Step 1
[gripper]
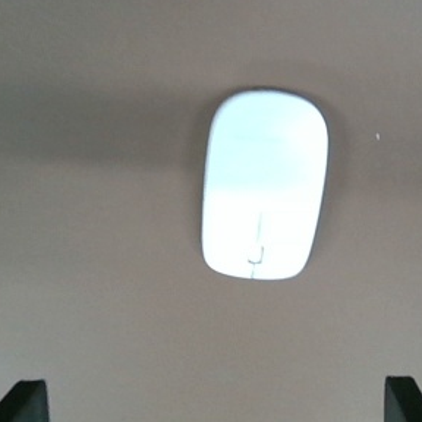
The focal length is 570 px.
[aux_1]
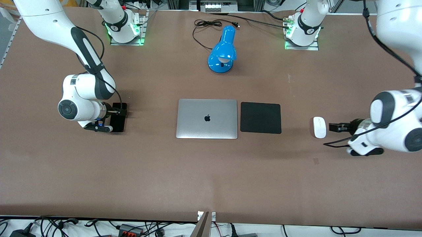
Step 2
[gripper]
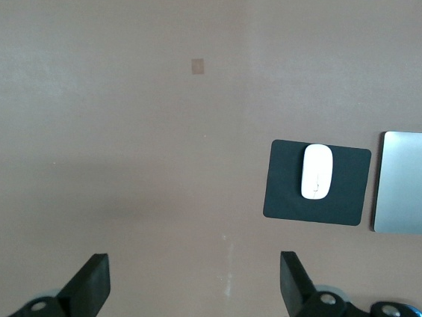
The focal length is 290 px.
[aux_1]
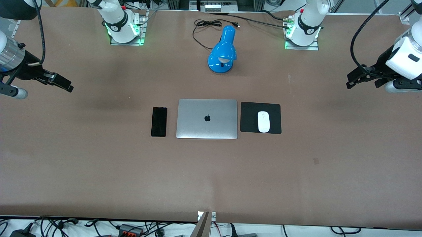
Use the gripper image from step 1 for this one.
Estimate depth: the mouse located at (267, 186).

Approx. 28.0 centimetres

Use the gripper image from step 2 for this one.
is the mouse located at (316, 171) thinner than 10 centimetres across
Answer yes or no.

Yes

